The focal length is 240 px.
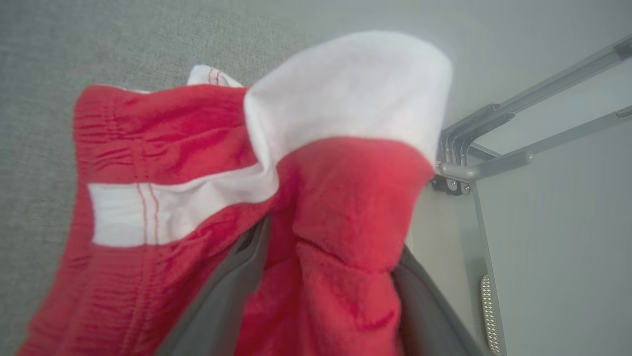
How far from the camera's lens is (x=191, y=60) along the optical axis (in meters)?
0.143

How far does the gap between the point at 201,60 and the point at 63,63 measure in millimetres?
65

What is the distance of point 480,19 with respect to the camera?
0.374m

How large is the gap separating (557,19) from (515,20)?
0.205 feet

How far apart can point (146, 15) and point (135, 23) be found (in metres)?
0.011

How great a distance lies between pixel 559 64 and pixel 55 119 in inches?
26.41

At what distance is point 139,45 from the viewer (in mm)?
132

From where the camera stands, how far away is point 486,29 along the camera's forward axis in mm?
388

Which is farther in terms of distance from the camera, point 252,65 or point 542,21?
point 542,21

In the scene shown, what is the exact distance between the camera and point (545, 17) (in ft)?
1.167

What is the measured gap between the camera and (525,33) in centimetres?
38.5

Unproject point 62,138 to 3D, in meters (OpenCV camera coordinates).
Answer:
(-0.109, -0.025, 0.101)

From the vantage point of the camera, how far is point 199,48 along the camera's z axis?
14.9 centimetres

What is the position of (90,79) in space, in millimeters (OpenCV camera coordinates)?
(-110, -56, 114)

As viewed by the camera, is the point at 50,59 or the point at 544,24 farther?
the point at 544,24

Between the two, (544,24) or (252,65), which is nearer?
(252,65)

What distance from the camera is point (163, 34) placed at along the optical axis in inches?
5.55

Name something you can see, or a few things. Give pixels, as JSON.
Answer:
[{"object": "white band", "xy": [148, 208]}]
